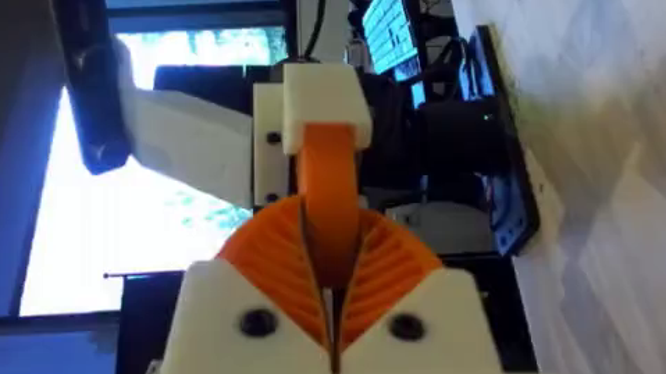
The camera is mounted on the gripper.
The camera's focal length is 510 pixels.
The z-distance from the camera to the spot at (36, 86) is 9.0 ft.
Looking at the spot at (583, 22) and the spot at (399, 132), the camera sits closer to the spot at (583, 22).
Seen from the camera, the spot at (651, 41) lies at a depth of 0.8 ft.
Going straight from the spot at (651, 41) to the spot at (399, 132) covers 0.6 ft.
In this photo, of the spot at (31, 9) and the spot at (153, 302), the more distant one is the spot at (31, 9).
